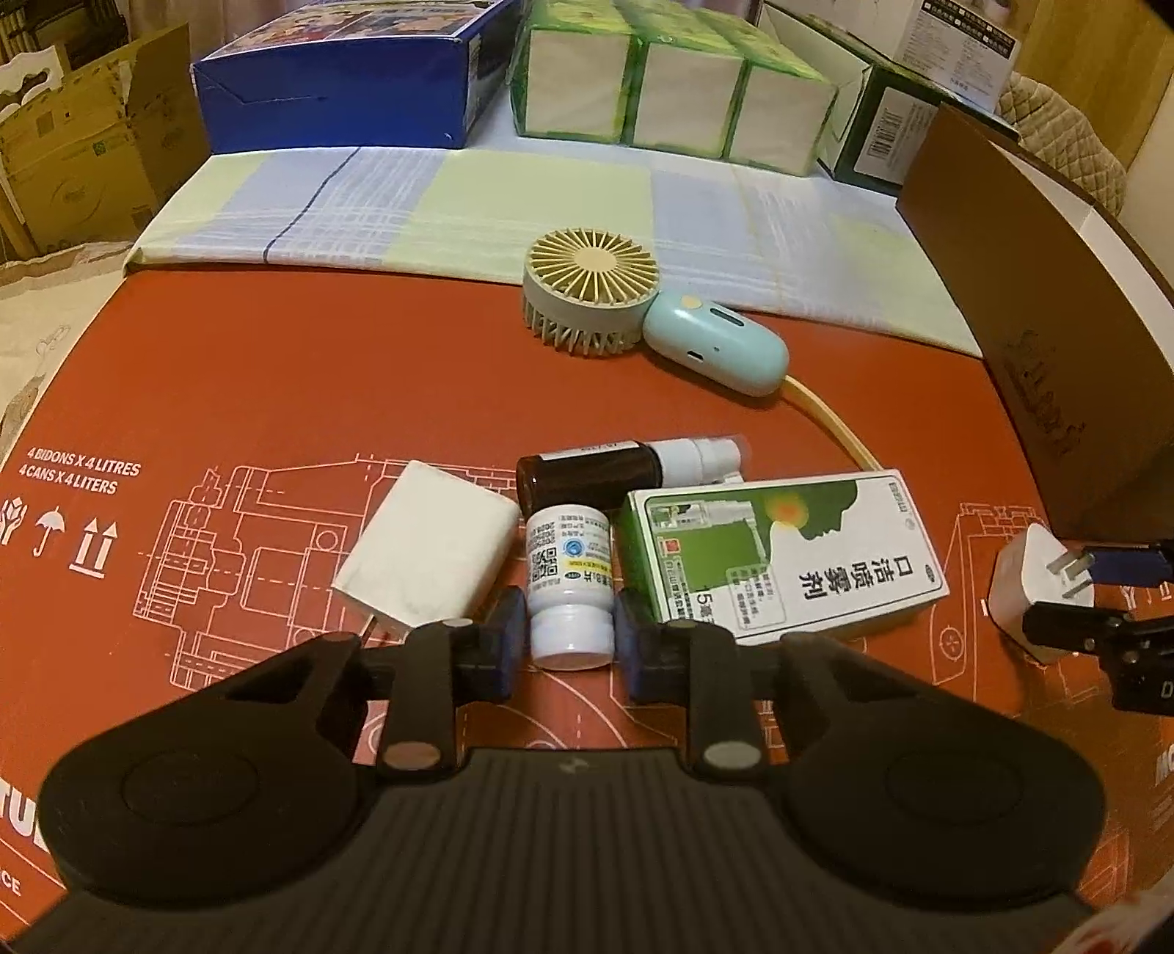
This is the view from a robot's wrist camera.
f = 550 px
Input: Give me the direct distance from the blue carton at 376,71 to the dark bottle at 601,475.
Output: About 0.334 metres.
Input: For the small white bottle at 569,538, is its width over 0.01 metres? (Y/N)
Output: Y.
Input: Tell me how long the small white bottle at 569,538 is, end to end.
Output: About 0.050 metres.
